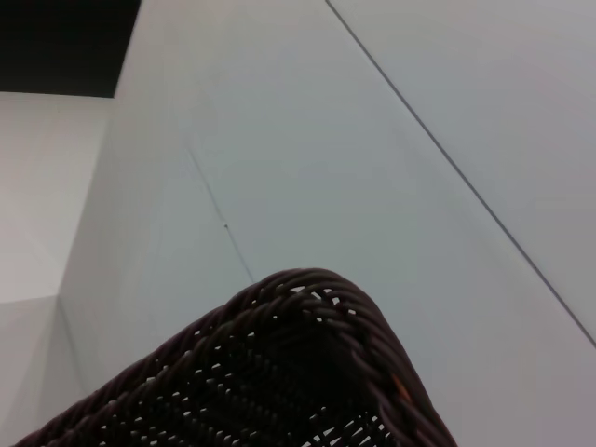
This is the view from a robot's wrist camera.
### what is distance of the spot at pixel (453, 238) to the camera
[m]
Estimated at 0.531 metres.

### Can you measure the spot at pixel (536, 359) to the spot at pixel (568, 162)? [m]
Around 0.163 metres, point to point.

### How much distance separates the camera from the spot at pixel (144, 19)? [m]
Roughly 1.081 metres from the viewpoint.

